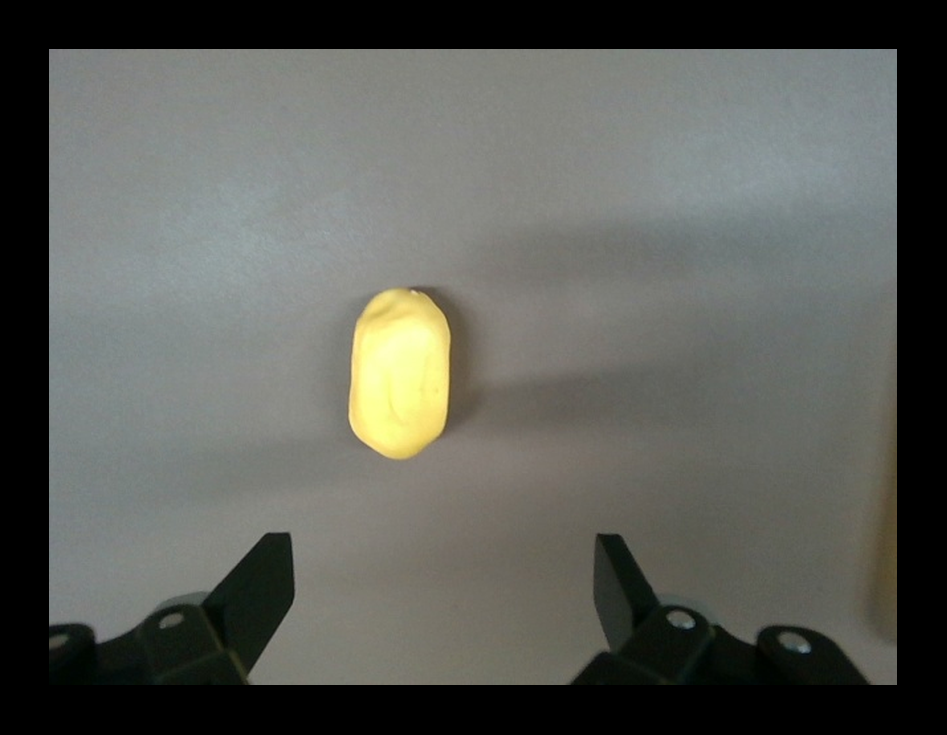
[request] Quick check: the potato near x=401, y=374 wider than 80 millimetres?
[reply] no
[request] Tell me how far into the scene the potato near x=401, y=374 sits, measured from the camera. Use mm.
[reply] 252 millimetres
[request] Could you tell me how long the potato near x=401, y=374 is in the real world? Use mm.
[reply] 88 millimetres
